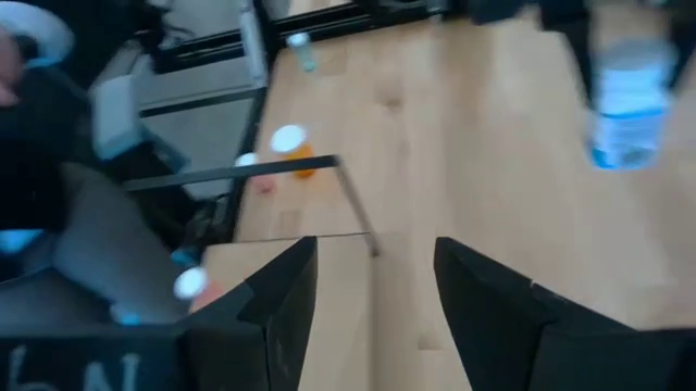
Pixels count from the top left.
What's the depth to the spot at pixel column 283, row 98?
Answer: 60.7 cm
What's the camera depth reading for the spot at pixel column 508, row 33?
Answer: 54.7 cm
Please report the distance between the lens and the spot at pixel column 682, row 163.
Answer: 37.3 cm
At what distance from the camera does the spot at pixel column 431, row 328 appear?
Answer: 35.2 cm
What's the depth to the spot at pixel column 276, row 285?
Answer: 7.2 cm
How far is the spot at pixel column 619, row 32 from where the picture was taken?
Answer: 48.4 cm
